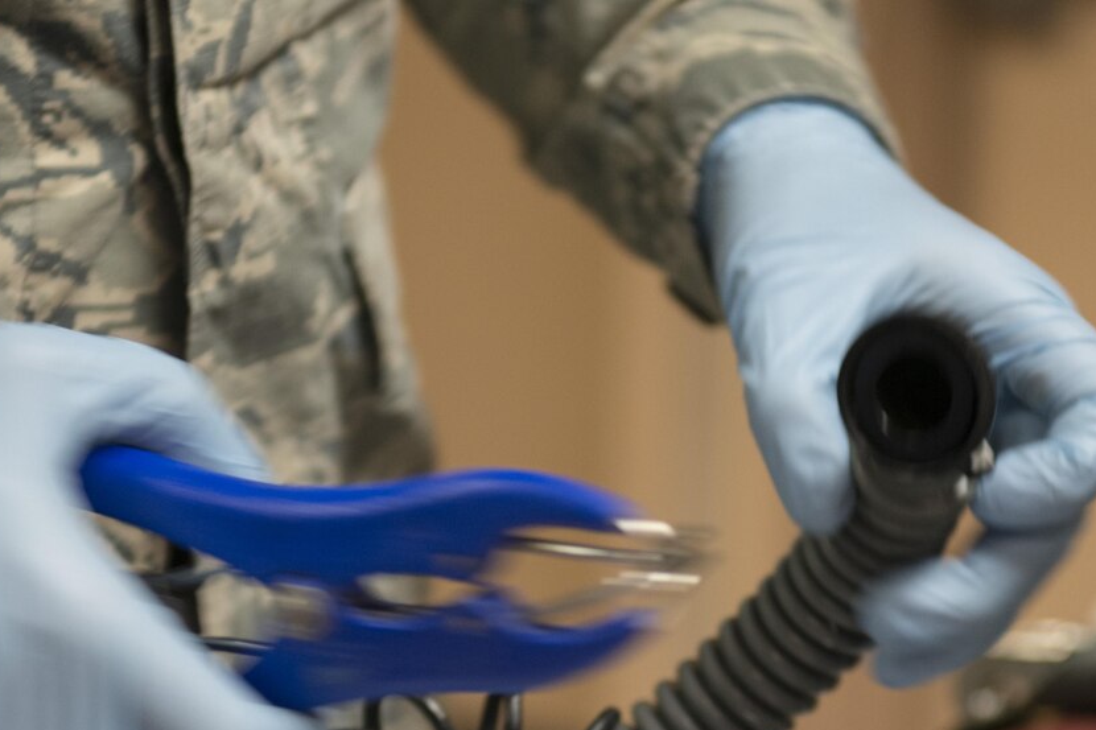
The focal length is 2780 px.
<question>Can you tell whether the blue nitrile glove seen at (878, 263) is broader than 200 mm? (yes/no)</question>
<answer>No</answer>
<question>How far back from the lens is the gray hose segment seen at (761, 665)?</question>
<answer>The gray hose segment seen at (761, 665) sits about 748 mm away.</answer>
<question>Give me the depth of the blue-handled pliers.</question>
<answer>I'd estimate 599 mm.</answer>
